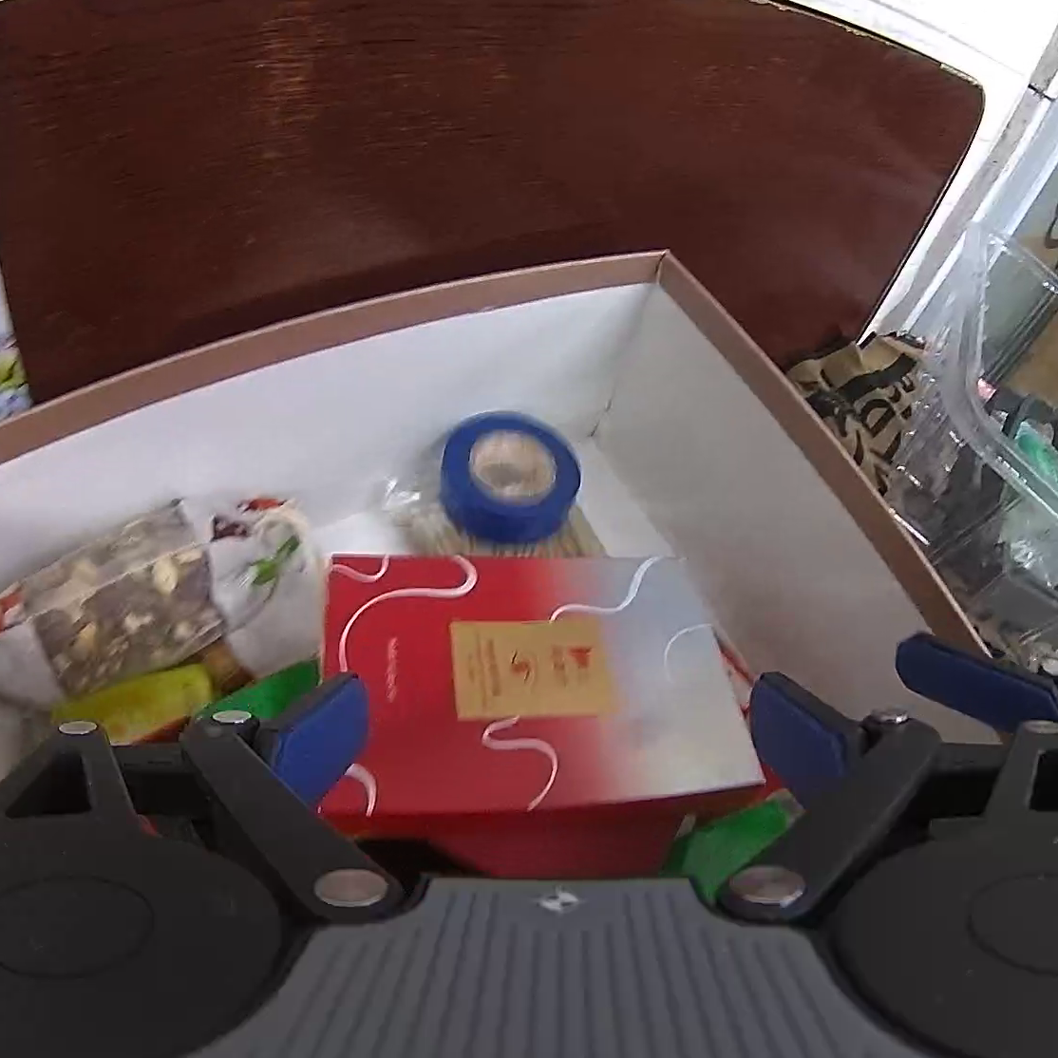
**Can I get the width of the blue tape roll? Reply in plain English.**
A gripper closing on the blue tape roll needs an opening of about 5.5 cm.

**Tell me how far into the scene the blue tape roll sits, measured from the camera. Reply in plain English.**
The depth of the blue tape roll is 27.2 cm.

